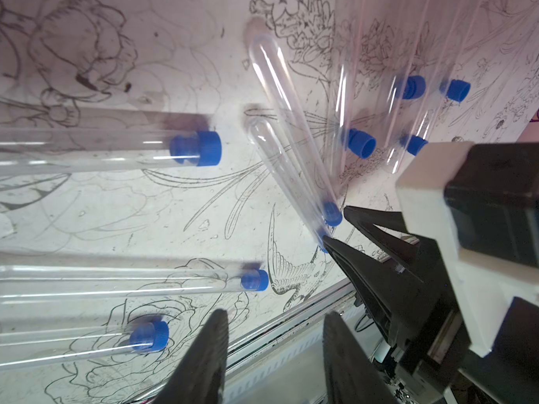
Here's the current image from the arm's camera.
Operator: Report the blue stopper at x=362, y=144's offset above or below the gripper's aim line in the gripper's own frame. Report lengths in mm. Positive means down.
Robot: -26
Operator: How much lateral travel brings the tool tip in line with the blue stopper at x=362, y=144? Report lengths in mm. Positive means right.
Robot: +57
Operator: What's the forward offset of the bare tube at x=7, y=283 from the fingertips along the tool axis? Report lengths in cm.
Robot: 2
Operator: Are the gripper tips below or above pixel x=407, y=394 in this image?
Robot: above
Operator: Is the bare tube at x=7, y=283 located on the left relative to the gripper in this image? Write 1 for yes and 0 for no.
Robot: 1
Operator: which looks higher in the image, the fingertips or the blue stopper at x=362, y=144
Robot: the blue stopper at x=362, y=144
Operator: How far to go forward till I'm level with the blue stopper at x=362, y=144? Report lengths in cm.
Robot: 10
